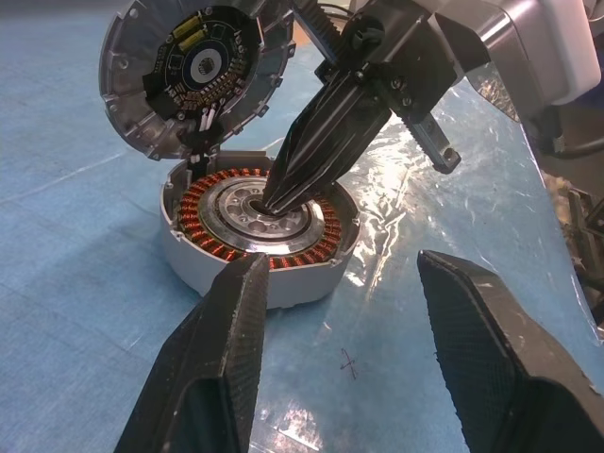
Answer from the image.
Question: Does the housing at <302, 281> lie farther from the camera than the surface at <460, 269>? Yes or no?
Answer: Yes.

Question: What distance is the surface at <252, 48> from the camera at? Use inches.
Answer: I'd say 6.3 in.

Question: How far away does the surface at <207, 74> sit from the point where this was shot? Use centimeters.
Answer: About 15.6 cm.

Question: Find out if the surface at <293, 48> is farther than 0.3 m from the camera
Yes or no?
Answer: No.

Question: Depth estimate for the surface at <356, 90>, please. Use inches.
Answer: Looks like 6.0 in.

